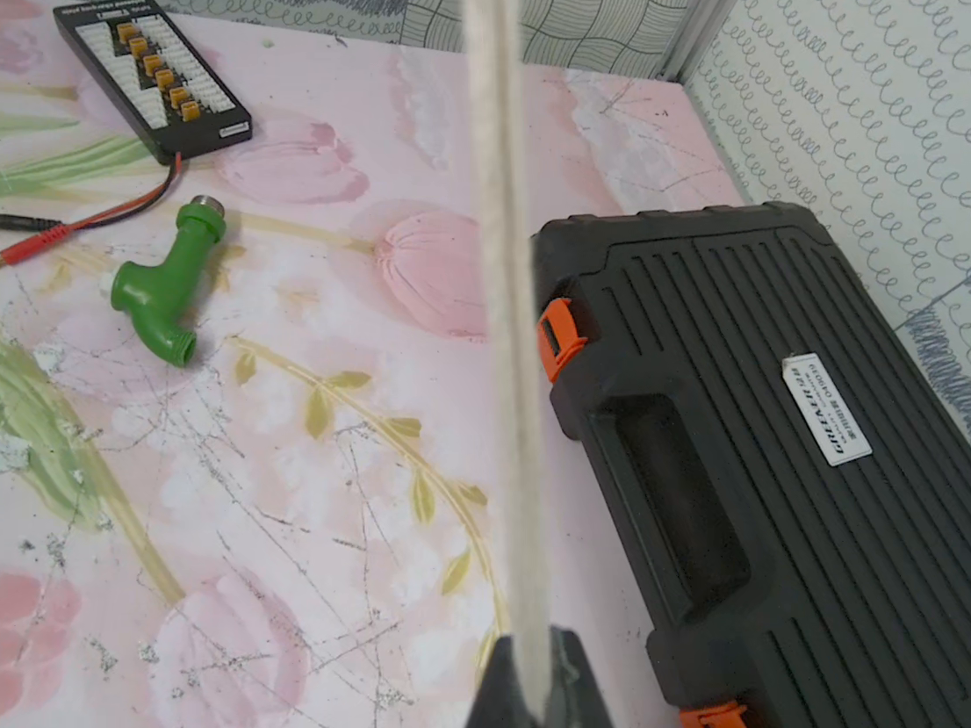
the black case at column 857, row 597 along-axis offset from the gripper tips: 16.6cm
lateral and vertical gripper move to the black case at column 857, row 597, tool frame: 17.6cm to the right, then 17.7cm down
